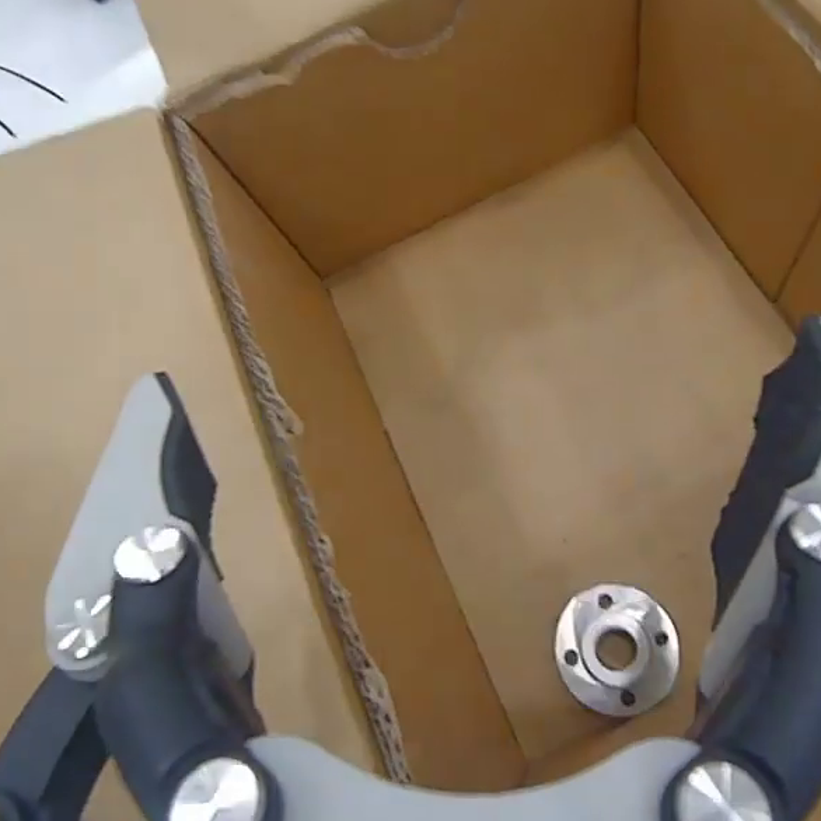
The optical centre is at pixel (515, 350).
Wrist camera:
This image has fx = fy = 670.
(1) Where in 3D space is the small metal flanged bushing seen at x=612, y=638, relative to the camera? Use the camera axes x right, y up, z backward and give the answer in m.
Solution: (0.054, -0.136, -0.312)
